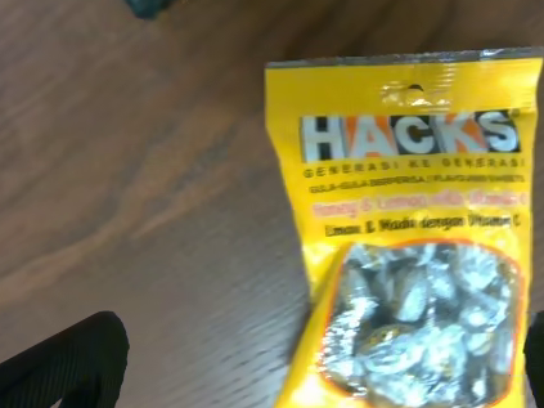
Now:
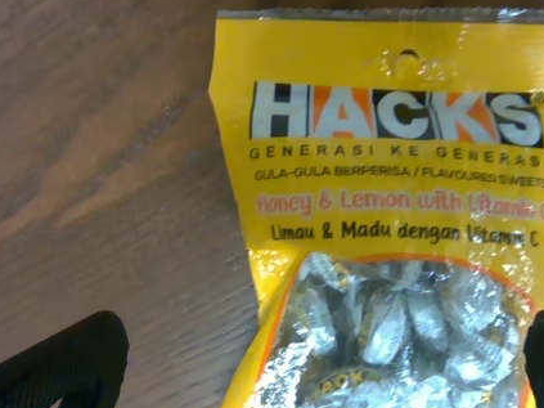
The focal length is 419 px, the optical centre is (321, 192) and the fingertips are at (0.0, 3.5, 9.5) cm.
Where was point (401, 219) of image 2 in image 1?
[422, 214]
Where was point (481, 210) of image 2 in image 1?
[477, 203]
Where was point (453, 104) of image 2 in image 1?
[451, 123]
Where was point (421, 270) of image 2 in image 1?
[436, 250]
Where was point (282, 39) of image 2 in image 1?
[318, 82]
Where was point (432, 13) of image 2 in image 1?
[431, 56]
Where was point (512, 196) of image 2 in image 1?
[499, 190]
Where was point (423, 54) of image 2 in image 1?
[426, 87]
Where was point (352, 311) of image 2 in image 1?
[384, 284]
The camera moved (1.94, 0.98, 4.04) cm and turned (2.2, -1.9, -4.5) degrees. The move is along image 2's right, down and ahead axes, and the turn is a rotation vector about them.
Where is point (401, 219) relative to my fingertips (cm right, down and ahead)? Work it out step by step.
Same point in image 1: (422, 214)
Lens distortion: small
Corrected for the turn = (422, 214) rotated by (-2.2, 1.9, 4.5) degrees = (434, 239)
Shift in x = 434 − 401 = 33 px
Pixels from centre = 434 − 321 = 113 px
Depth = (focal length × move right − pixels from centre × move ahead) / shift = (419 × 1.94 − 113 × 4.04) / 33 = (812.86 − 456.52) / 33 = 356.34 / 33 = 10.8 cm
Right of the camera = (x − centre x) × depth / focal length = (401 − 321) × 10.8 / 419 = 2.1 cm
Down from the camera = (y − centre y) × depth / focal length = (219 − 192) × 10.8 / 419 = 0.7 cm
Offset = (right, down, depth) − fingertips = (2.1, 0.7, 10.8) − (0.0, 3.5, 9.5) = (2.1, -2.8, 1.3) cm
Between the fingers? no
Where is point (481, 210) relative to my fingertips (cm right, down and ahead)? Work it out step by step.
Same point in image 1: (477, 203)
Lens distortion: small
Corrected for the turn = (477, 203) rotated by (-2.2, 1.9, 4.5) degrees = (491, 232)
Shift in y = 232 − 210 = 22 px
Pixels from centre = 232 − 192 = 40 px
Depth = (focal length × move down − pixels from centre × move ahead) / shift = (419 × 0.98 − 40 × 4.04) / 22 = (410.62 − 161.6) / 22 = 249.02 / 22 = 11.3 cm
Right of the camera = (x − centre x) × depth / focal length = (481 − 321) × 11.3 / 419 = 4.3 cm
Down from the camera = (y − centre y) × depth / focal length = (210 − 192) × 11.3 / 419 = 0.5 cm
Offset = (right, down, depth) − fingertips = (4.3, 0.5, 11.3) − (0.0, 3.5, 9.5) = (4.3, -3.0, 1.8) cm
Between the fingers? no
